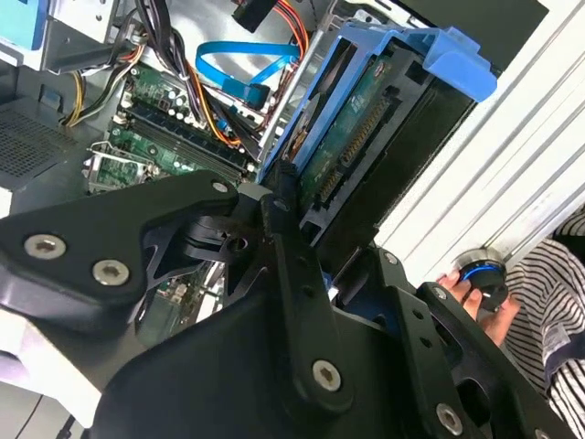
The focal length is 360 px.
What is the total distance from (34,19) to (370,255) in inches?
9.16

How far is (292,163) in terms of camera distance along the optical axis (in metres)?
0.158

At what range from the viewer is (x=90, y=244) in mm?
69

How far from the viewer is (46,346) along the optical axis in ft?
0.200

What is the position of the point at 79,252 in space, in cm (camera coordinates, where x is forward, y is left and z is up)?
(6.6, 3.9, -0.6)

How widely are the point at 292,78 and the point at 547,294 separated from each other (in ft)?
1.917

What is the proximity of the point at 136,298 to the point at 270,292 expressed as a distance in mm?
29

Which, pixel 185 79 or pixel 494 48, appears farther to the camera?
pixel 185 79

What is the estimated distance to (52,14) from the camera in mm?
214

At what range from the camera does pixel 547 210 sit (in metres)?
0.446

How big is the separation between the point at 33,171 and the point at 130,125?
0.108 m

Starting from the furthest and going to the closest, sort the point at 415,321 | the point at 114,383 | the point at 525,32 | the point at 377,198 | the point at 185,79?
the point at 185,79 > the point at 525,32 > the point at 377,198 > the point at 415,321 > the point at 114,383

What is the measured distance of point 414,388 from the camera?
0.229 feet

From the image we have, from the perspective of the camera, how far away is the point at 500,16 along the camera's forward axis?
0.640 ft

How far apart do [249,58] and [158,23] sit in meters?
0.132

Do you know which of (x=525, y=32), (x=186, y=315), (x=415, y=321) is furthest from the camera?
(x=186, y=315)

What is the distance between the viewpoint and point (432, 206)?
45.1 cm

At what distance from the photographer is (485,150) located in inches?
16.24

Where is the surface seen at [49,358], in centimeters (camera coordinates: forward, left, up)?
(6.1, 4.1, -2.4)

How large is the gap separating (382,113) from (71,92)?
0.399m

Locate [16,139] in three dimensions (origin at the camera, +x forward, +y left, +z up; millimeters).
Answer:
(331, 253, 72)

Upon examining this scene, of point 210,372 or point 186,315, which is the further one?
point 186,315

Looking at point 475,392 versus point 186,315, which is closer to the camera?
point 475,392
